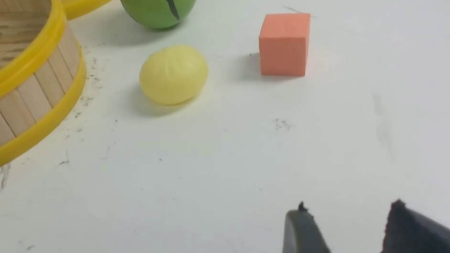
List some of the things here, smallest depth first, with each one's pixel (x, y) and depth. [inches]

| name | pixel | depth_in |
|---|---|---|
| orange cube | [283, 38] | 11.8 |
| yellow ball | [174, 75] | 12.2 |

